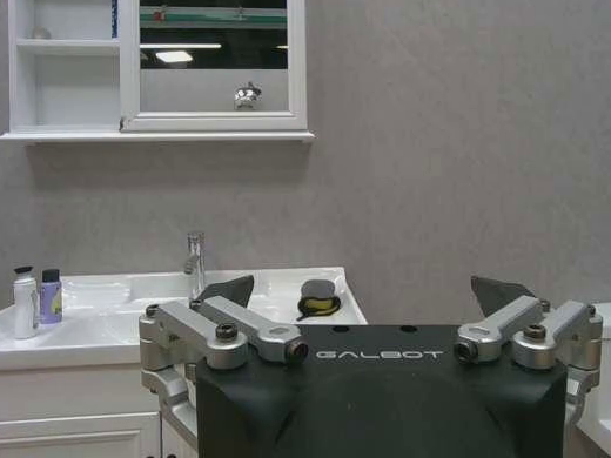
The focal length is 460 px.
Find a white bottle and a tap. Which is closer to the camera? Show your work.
White bottle: pixel (24, 288), depth ≈ 93.7 cm
Tap: pixel (196, 237), depth ≈ 119.8 cm
Compare the depths: 93.7 < 119.8
Answer: white bottle
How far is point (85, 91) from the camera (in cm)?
124.4
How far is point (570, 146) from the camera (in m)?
1.387
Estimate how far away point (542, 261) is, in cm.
138.5
